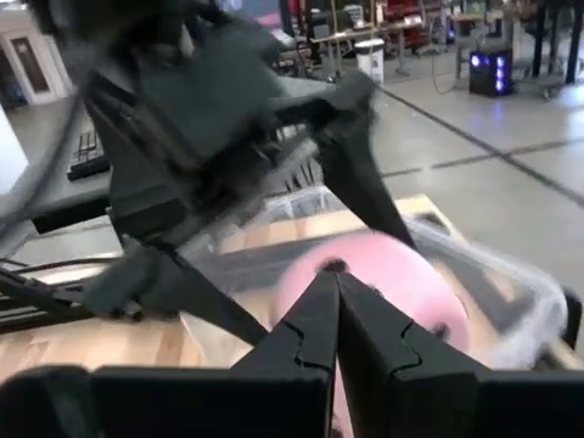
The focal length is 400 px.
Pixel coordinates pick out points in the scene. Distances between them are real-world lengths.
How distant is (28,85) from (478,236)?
5.384 metres

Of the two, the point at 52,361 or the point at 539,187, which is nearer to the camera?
the point at 52,361

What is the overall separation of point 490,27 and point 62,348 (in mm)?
5045

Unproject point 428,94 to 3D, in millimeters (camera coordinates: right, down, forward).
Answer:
(1635, -1489, 4678)

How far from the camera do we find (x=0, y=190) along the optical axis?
3700 millimetres

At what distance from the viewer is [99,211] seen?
30.93 inches

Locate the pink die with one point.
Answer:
[376, 286]

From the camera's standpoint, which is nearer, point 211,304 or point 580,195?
point 211,304

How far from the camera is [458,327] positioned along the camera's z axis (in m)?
0.194

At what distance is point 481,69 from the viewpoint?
4.099m

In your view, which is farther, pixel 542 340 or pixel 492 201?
pixel 492 201

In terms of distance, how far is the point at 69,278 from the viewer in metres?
0.601

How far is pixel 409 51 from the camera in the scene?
17.780 ft

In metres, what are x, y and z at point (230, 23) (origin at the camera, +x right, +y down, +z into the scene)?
(-0.024, -0.077, 0.155)

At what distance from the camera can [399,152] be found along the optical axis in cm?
324.8

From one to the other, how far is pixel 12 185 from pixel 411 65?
5242 millimetres

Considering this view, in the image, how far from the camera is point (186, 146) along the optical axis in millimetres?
142

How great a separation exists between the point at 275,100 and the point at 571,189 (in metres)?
2.674
